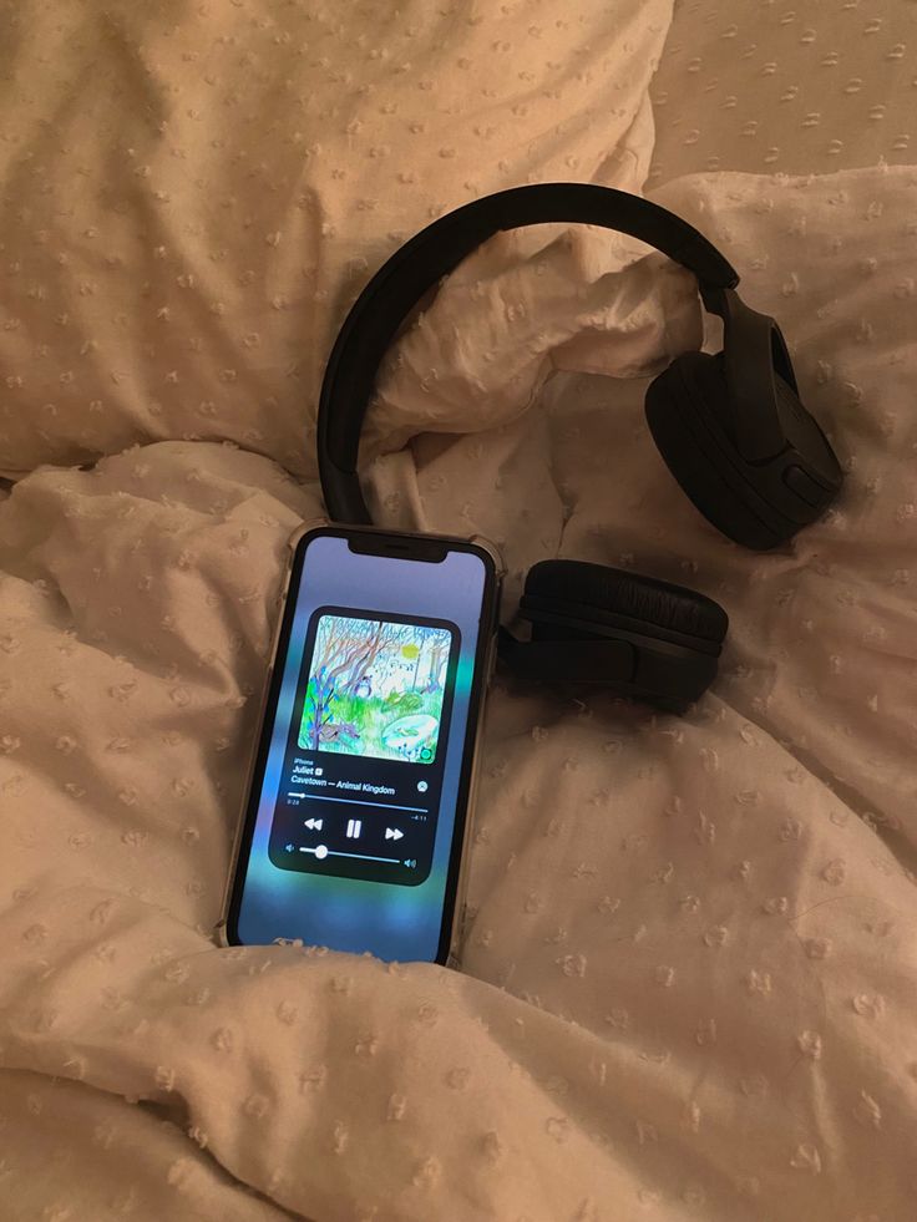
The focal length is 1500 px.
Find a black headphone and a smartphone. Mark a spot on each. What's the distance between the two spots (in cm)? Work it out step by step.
Black headphone: at (688, 426), depth ≈ 51.8 cm
Smartphone: at (368, 746), depth ≈ 54.2 cm
Offset across the image ≈ 15.9 cm
Depth offset = 54.2 - 51.8 = 2.4 cm
Straight-line distance = √(offset across the image² + depth offset²) = √(15.9² + 2.4²) = 16.1 cm
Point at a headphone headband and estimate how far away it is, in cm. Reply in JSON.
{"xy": [440, 262], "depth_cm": 55.9}
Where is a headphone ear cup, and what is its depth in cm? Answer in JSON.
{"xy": [618, 633], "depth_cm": 51.9}
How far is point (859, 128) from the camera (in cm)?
60.1
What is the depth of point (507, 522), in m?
0.60
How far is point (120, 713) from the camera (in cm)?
52.2
